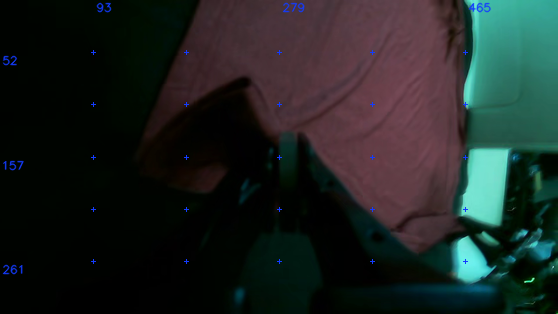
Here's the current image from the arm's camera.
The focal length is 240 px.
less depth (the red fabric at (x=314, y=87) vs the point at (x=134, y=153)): The point at (x=134, y=153)
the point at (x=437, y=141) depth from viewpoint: 18.8 in
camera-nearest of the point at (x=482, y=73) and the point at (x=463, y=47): The point at (x=463, y=47)
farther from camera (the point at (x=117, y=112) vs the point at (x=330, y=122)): The point at (x=330, y=122)
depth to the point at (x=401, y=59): 14.0 in
